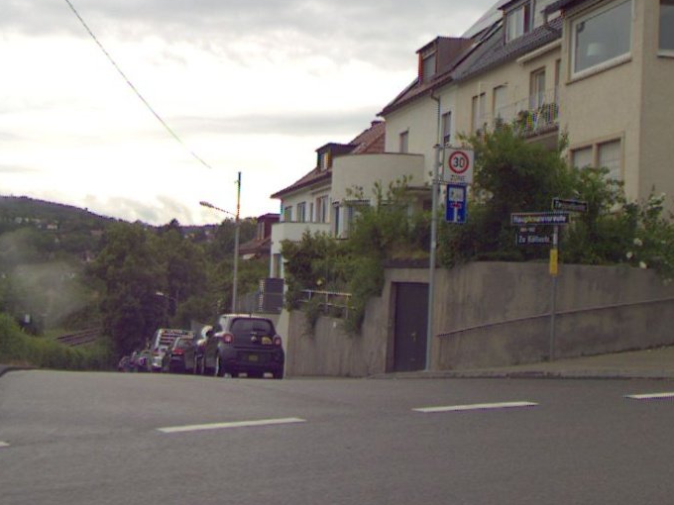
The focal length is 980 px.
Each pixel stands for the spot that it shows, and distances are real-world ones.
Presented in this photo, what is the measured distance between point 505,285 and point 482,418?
9.77 metres

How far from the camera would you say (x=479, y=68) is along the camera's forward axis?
107 ft

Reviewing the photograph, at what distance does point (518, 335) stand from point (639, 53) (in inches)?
268

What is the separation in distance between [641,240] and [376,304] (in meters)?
7.17

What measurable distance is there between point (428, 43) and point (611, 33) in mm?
14677

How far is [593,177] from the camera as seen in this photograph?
18.4m

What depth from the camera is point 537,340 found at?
719 inches

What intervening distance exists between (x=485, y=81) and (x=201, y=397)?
2374 cm

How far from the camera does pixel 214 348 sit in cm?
2337

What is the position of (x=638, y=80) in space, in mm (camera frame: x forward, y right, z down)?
(21268, 6120, -3413)

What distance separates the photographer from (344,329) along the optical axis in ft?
85.7

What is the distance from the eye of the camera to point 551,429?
848 centimetres

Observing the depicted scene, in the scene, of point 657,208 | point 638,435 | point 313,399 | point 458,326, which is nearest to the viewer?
point 638,435

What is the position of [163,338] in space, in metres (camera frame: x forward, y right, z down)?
(40.77, -7.41, 3.50)

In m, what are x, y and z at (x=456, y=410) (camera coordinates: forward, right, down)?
(9.39, 1.07, 1.42)

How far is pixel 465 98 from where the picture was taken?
111ft

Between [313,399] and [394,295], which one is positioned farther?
[394,295]

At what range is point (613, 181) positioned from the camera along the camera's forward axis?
1869 centimetres

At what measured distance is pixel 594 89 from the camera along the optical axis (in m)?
22.7

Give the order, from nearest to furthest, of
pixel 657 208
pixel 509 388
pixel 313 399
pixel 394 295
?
pixel 313 399, pixel 509 388, pixel 657 208, pixel 394 295

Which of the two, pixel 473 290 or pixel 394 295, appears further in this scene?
pixel 394 295

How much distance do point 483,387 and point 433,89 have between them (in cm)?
2621

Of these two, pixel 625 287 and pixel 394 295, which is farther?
pixel 394 295
